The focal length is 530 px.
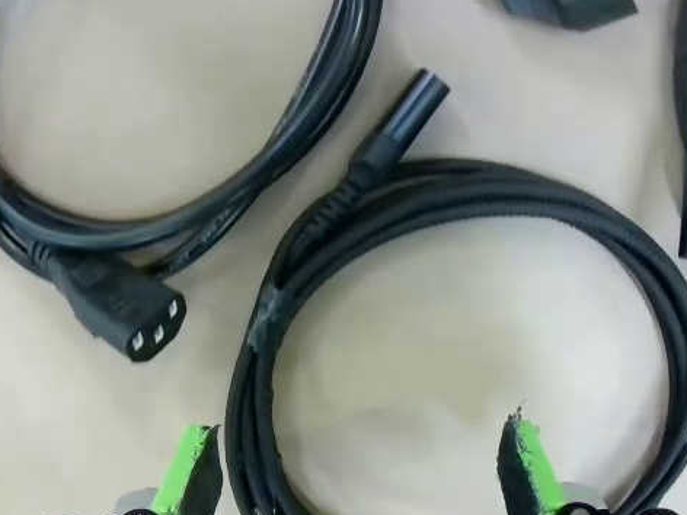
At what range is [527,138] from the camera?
5.89 inches

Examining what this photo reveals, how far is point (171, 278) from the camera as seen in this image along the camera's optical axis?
0.545 feet

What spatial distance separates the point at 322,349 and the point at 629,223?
10.4 centimetres

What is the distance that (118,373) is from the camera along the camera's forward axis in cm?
17.5

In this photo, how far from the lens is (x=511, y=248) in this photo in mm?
156

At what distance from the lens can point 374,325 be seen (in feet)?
0.537

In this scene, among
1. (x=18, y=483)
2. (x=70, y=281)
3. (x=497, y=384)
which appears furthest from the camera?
(x=18, y=483)

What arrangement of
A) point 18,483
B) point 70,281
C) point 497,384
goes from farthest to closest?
point 18,483, point 497,384, point 70,281

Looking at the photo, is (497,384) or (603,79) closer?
(603,79)

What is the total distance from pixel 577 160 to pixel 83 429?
202 millimetres

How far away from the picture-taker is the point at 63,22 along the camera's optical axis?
0.153 m

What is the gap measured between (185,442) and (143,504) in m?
0.024

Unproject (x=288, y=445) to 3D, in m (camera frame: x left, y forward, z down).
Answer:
(0.019, 0.175, 0.065)

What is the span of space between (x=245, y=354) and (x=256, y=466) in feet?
0.133

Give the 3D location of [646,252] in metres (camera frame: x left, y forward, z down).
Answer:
(-0.092, 0.141, -0.003)

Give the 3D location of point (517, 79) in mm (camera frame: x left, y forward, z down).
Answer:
(-52, 146, -54)

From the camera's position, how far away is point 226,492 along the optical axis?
0.181 metres

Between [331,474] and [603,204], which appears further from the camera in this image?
[331,474]

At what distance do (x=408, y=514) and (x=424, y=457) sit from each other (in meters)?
0.026

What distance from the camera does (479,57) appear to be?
0.146 meters

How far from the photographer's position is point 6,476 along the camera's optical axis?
0.192 m

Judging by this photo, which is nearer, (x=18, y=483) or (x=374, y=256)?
(x=374, y=256)

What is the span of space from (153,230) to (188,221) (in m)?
0.011
